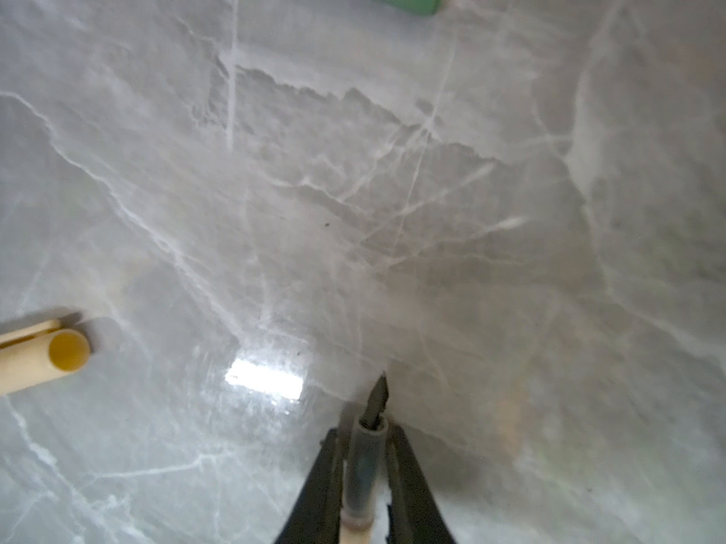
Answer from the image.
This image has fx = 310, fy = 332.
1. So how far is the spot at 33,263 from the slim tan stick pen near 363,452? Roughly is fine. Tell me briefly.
Around 12 cm, point to point.
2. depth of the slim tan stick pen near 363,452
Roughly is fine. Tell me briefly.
Approximately 9 cm.
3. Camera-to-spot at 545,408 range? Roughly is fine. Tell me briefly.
Roughly 9 cm from the viewpoint.
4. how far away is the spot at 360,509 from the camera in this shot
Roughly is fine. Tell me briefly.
Roughly 10 cm.
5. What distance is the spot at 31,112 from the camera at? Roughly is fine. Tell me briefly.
Maybe 9 cm.
